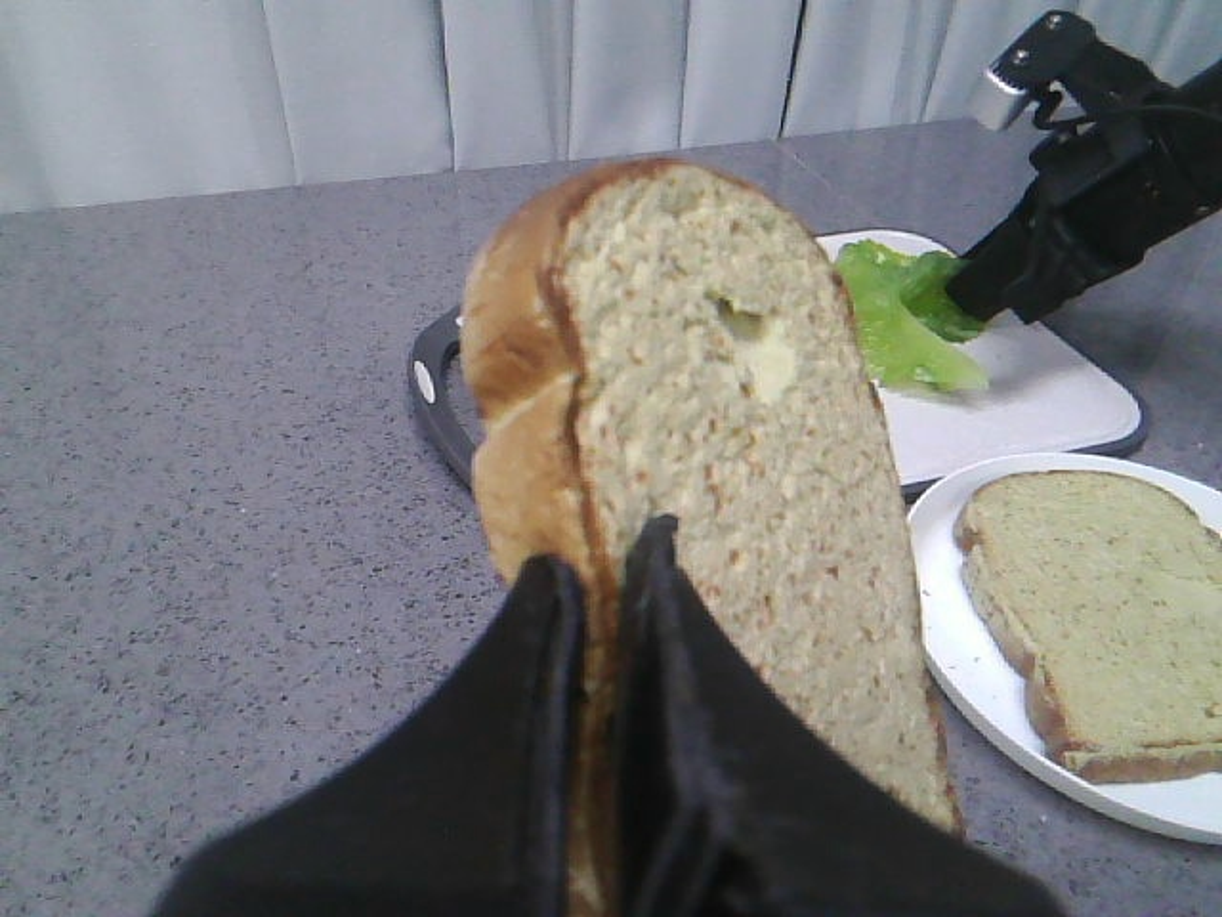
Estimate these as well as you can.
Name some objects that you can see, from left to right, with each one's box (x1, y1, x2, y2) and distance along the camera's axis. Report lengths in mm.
1. white cutting board: [819, 229, 1142, 489], 492 mm
2. white round plate: [909, 453, 1222, 844], 356 mm

